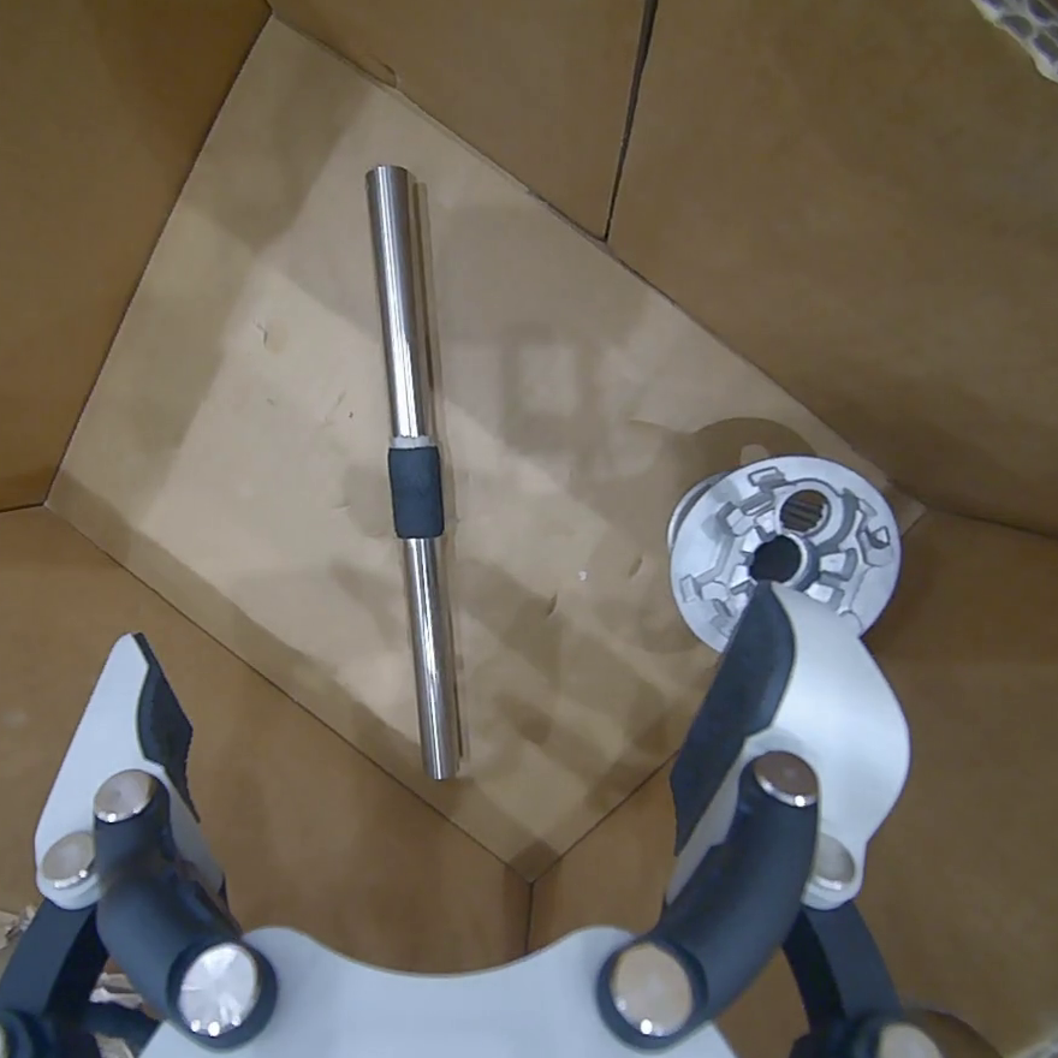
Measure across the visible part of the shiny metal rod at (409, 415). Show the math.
True size ≈ 22.6 cm
Edge pixels: (389, 166), (440, 779)
Size in the image = √((440 − 389)² + (779 − 166)²) = 615 px
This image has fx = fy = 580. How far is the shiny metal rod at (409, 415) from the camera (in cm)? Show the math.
Distance from the camera = focal length × true size ÷ size in the image = 580 × 22.6 ÷ 615 = 21.3 cm
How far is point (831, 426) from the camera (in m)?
0.19
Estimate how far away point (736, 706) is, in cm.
8.9
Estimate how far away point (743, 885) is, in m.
0.06
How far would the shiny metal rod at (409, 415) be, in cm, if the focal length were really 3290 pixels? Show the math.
Distance from the camera = focal length × true size ÷ size in the image = 3290 × 22.6 ÷ 615 = 120.9 cm
